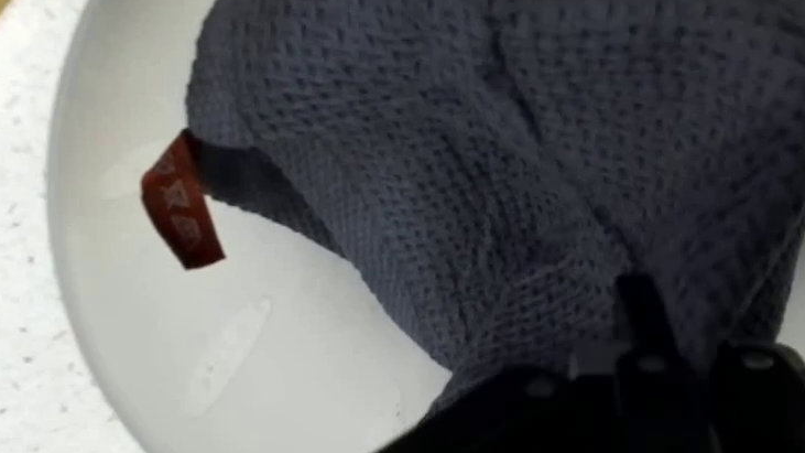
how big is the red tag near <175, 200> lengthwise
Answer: 2.8 centimeters
